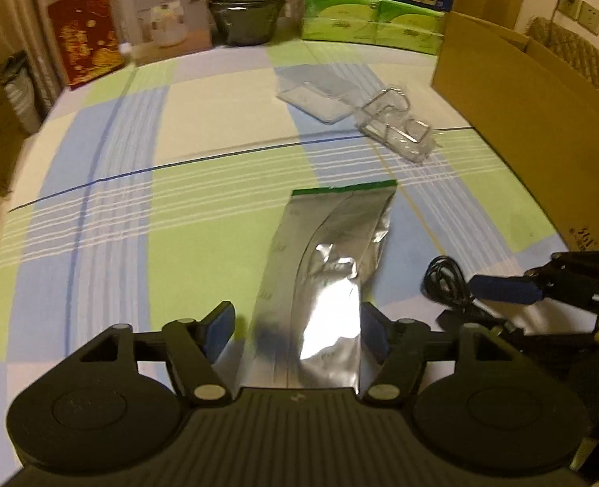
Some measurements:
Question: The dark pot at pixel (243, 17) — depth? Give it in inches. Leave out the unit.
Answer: 13.8

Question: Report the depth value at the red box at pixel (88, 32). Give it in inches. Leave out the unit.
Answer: 10.9

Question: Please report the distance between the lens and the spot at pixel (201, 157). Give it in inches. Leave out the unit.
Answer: 10.2

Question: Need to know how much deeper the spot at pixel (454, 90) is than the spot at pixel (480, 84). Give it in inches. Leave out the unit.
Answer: 1.9

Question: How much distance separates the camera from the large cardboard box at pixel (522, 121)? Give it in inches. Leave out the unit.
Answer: 9.4

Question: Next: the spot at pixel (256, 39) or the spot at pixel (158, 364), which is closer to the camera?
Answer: spot at pixel (158, 364)

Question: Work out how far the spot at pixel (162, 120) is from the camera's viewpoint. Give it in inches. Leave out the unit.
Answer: 11.4

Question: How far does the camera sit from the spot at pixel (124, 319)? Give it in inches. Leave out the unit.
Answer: 6.8

